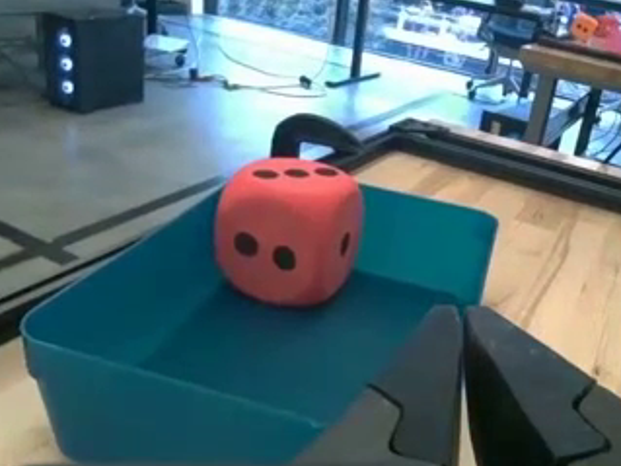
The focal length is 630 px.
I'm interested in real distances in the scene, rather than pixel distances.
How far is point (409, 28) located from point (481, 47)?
57.1 cm

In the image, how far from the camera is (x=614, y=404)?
6.6cm

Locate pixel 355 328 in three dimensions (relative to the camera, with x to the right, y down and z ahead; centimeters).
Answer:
(3.0, 6.2, 41.6)

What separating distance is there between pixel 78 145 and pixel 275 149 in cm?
263.8

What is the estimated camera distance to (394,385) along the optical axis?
7.5cm

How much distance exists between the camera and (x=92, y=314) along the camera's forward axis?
13.00 inches

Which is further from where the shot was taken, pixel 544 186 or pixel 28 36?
pixel 28 36

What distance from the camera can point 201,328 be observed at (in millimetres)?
404

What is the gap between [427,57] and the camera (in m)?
4.572

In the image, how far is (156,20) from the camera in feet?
16.672

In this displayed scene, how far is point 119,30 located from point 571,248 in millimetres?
3431

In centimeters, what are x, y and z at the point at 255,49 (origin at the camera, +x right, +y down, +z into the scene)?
(-41.7, -144.5, 507.2)

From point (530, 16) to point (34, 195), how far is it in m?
2.883

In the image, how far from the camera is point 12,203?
250.3 cm

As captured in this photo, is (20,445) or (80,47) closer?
(20,445)

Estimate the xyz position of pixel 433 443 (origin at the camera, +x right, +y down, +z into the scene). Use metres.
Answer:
(0.012, 0.021, 0.061)

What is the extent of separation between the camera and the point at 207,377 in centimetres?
36.3

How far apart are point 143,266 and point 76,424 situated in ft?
0.329

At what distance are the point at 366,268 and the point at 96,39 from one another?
3371 millimetres

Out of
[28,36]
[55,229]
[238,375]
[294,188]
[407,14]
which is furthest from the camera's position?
[407,14]

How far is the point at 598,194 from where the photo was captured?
0.667 meters

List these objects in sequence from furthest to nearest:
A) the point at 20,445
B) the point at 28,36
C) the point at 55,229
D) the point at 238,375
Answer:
the point at 28,36
the point at 55,229
the point at 238,375
the point at 20,445
